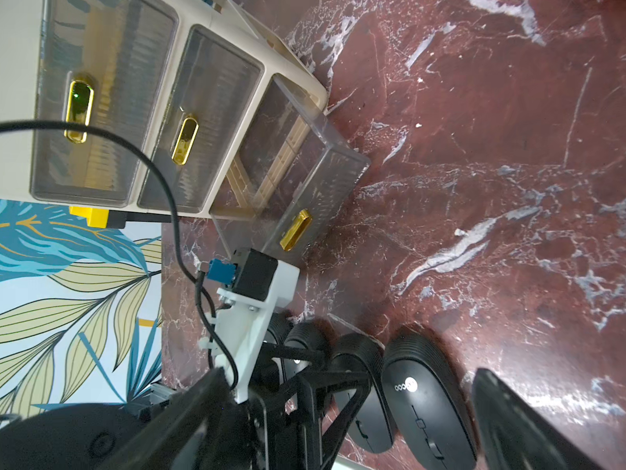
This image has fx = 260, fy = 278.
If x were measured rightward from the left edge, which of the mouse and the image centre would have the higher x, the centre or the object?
the object

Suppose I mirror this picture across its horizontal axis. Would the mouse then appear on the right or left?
right

